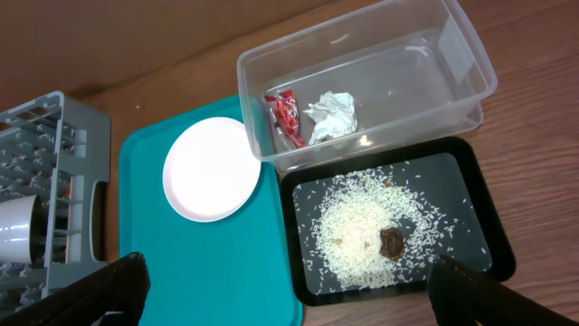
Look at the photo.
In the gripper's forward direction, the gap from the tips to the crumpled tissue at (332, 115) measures 357 millimetres.
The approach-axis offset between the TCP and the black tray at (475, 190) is 273 millimetres.
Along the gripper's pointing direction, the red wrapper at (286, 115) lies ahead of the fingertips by 412 millimetres.
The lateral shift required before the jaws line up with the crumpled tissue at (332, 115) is 64 millimetres right.
